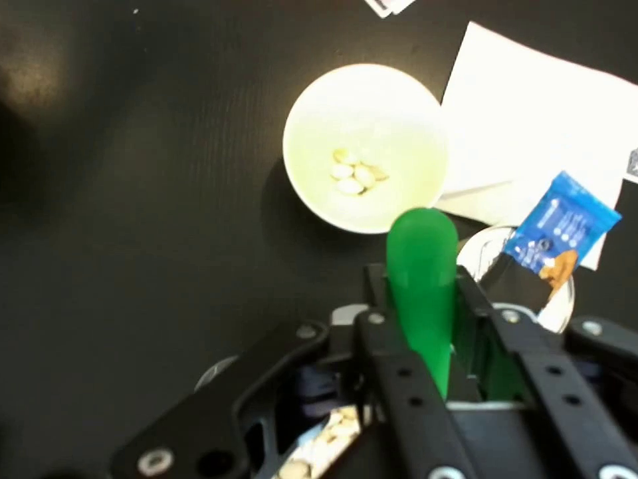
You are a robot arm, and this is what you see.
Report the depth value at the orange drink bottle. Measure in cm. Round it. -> This photo doesn't show any orange drink bottle.
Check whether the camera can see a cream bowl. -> yes
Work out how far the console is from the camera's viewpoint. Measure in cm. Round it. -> I don't see any console in this image.
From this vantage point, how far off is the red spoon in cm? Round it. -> I don't see a red spoon.
